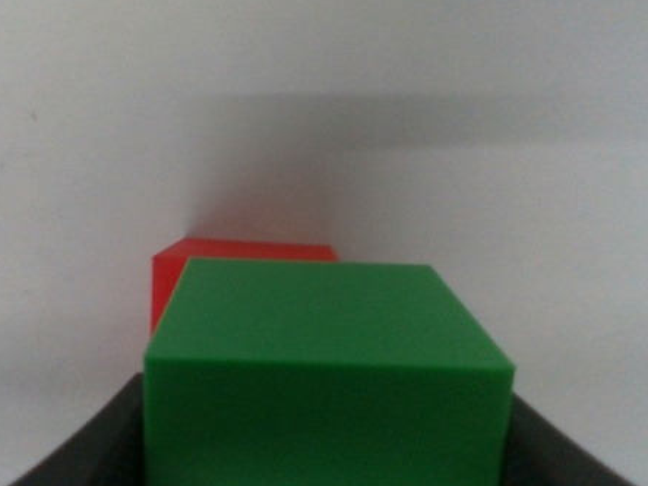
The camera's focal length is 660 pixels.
<question>Tell me the distance from the viewpoint to the surface at [351, 422].</question>
<answer>96mm</answer>
<question>Need the closer of the surface at [221, 318] and the surface at [5, 154] to the camera.</question>
<answer>The surface at [221, 318]</answer>
<question>Out of the surface at [385, 330] and the surface at [439, 223], which is closer in?</question>
<answer>The surface at [385, 330]</answer>
<question>For this image, determine the depth of the surface at [38, 290].</question>
<answer>211mm</answer>
<question>What depth would a depth sensor at the camera report for the surface at [157, 202]?</question>
<answer>211mm</answer>
<question>Not the pixel distance, the real one: how far is the surface at [157, 202] from the surface at [439, 223]?</question>
<answer>92mm</answer>
